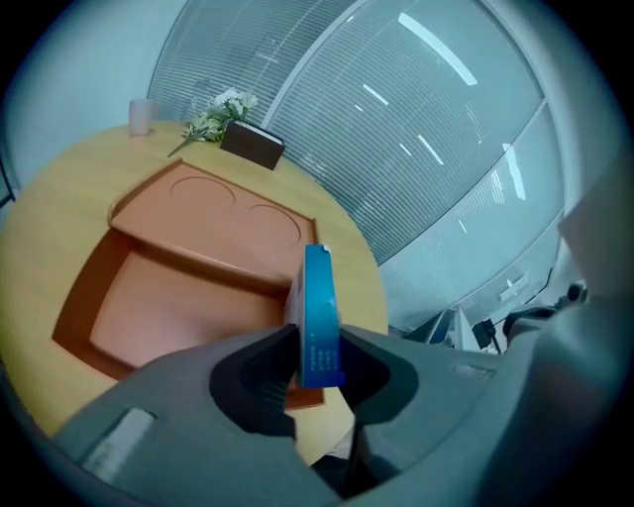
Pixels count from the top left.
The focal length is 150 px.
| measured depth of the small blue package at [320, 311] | 3.7in |
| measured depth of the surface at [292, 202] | 17.1in |
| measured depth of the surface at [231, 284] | 6.1in |
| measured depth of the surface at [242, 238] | 6.4in |
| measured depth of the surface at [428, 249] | 35.3in |
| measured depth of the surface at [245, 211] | 7.5in |
